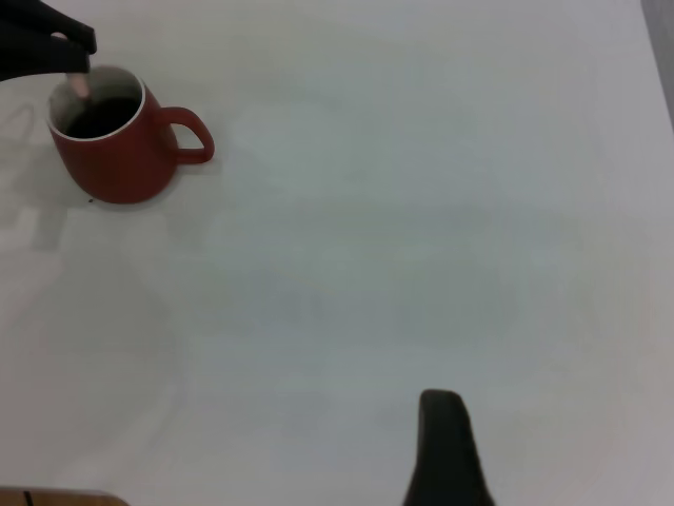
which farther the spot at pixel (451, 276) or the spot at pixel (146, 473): the spot at pixel (451, 276)
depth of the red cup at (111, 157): 51cm
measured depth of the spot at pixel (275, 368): 49cm
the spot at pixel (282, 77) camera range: 64cm
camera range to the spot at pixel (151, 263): 54cm
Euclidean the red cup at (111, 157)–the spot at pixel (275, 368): 21cm
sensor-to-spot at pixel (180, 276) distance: 53cm
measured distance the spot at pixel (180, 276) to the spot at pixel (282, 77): 23cm
